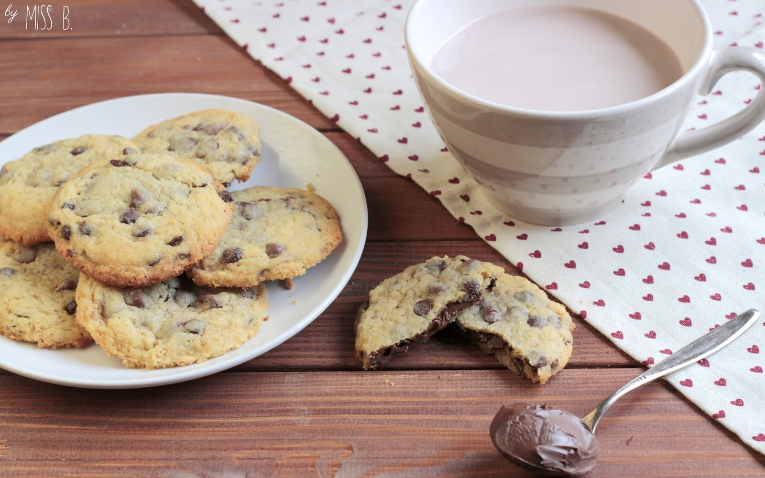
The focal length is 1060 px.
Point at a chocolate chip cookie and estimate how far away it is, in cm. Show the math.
Location: (168, 320)
Endpoints: (78, 320), (262, 321)
Apparent size = sqrt((262 - 78)**2 + (321 - 320)**2) = 184 px
Real size ~ 7.3 cm
Depth = focal length * real size / apparent size = 1060 * 7.3 / 184 = 42.1 cm
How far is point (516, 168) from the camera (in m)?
0.440
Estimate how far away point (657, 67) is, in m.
0.458
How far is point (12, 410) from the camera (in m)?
0.421
